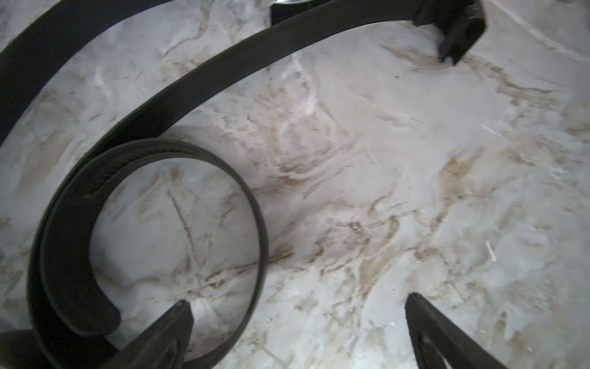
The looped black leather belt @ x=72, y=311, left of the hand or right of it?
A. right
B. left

B

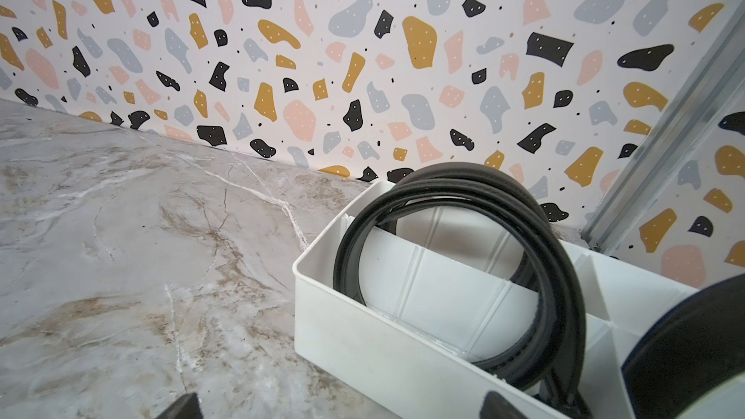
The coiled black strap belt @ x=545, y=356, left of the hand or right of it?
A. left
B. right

B

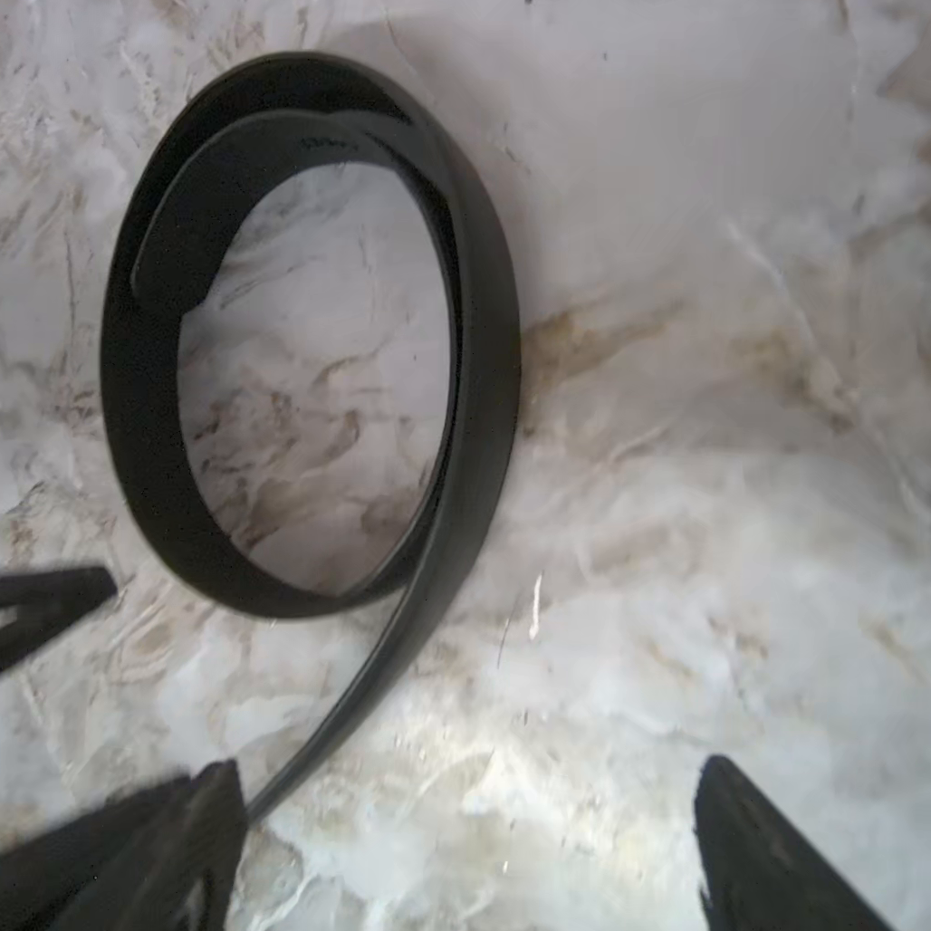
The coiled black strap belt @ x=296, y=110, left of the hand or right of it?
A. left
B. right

A

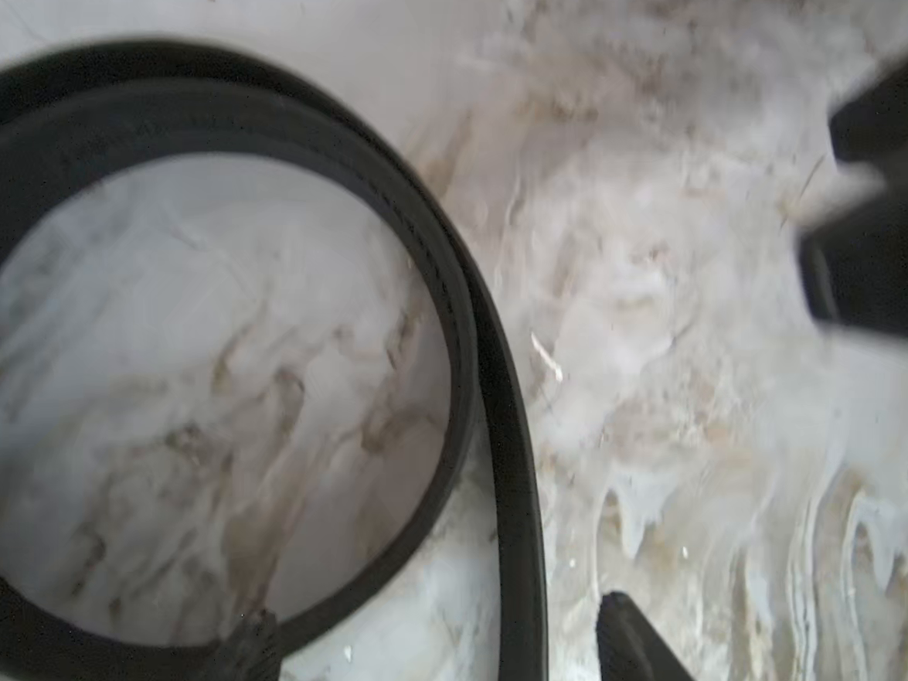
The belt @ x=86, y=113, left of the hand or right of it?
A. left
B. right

A

